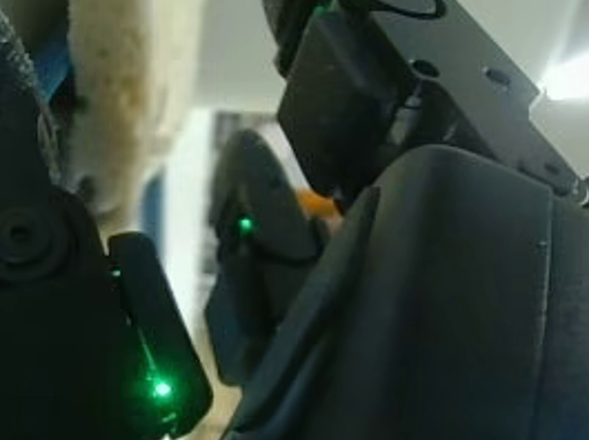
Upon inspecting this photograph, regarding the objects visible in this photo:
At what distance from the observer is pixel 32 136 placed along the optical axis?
0.084m

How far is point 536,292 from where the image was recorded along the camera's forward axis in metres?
0.068

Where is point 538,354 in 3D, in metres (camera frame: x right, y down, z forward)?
(0.022, 0.012, 0.064)

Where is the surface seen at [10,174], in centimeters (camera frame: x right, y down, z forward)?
(-3.5, -0.6, 8.1)

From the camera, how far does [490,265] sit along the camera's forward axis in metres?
0.068

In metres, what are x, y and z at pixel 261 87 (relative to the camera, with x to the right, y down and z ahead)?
(-0.015, -0.055, 0.288)

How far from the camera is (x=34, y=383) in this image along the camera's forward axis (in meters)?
0.071

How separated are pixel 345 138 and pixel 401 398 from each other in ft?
0.172

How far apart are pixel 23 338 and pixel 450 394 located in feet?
0.152

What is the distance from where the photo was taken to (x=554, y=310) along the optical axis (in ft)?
0.220

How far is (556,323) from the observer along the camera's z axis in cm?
6.6

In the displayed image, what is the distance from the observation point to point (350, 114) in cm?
10.0

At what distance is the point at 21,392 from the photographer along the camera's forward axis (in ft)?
0.230

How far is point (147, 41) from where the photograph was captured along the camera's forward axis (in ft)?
0.487

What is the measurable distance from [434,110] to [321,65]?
19 millimetres
